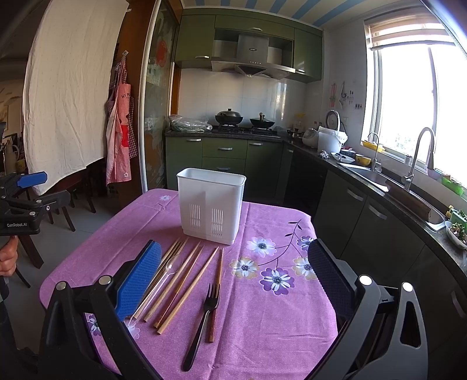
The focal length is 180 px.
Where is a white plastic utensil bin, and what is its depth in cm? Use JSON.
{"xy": [210, 195], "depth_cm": 37.1}
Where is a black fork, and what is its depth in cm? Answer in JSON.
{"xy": [211, 301], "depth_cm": 27.1}
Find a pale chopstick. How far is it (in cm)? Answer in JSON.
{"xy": [166, 322], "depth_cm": 22.0}
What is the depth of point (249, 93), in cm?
211.2
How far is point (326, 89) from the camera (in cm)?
169.1
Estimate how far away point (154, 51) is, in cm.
107.8
